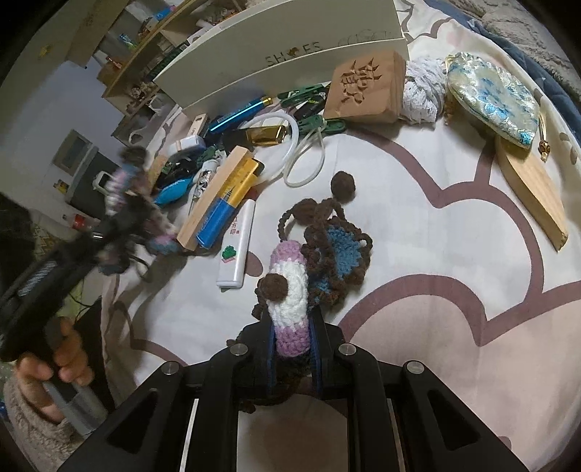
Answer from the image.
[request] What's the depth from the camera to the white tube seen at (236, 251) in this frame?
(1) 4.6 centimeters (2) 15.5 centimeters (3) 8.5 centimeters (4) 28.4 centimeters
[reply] 2
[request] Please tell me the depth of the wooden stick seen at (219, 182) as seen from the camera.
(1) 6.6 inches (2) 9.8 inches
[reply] 1
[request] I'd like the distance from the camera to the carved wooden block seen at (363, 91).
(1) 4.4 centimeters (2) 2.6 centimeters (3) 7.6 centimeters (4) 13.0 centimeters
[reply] 4
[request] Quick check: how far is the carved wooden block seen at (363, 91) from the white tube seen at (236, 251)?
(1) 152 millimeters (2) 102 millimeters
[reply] 1
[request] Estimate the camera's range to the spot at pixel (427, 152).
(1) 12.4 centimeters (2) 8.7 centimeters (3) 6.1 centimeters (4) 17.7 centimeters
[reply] 1
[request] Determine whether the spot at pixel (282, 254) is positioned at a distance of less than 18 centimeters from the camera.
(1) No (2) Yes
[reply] 2
